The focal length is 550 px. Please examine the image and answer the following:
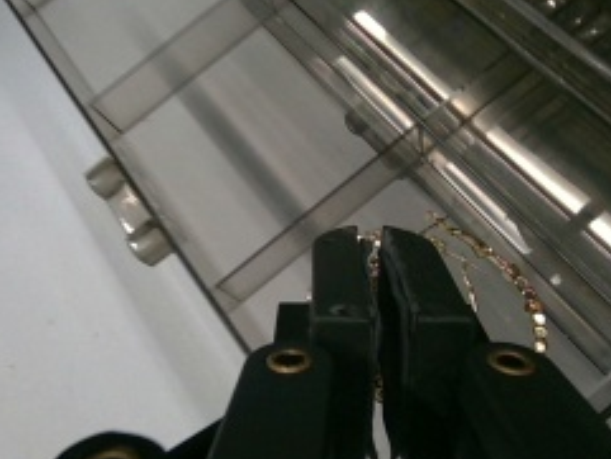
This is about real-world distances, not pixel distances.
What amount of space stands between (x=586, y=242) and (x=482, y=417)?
163mm

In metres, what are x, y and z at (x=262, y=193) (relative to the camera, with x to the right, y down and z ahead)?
(-0.018, -0.015, 0.236)

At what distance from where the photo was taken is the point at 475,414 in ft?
0.210

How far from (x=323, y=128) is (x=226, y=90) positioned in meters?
0.053

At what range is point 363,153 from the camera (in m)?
0.234

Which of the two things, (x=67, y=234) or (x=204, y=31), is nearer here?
(x=67, y=234)

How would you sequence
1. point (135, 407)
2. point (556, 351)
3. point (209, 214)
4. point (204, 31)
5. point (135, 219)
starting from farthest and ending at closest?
1. point (204, 31)
2. point (209, 214)
3. point (135, 407)
4. point (556, 351)
5. point (135, 219)

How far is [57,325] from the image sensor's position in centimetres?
23.0

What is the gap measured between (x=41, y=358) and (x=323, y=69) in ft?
0.571

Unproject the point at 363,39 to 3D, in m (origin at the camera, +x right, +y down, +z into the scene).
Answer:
(0.027, -0.088, 0.255)

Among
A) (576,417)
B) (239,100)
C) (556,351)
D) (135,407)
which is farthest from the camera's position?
(239,100)

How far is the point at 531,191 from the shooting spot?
21.2 centimetres

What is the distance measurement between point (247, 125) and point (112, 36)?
99 millimetres

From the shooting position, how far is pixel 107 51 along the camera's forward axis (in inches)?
11.21

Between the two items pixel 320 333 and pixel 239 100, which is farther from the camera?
pixel 239 100

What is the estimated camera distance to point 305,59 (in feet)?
0.845

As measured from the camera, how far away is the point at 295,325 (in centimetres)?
8.8

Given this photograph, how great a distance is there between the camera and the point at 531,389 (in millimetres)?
64

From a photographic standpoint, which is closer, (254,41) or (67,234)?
(67,234)

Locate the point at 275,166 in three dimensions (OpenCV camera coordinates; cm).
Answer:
(-1.3, -2.7, 24.0)

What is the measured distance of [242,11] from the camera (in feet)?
0.903

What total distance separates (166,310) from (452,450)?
6.62 inches

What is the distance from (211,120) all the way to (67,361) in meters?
0.121
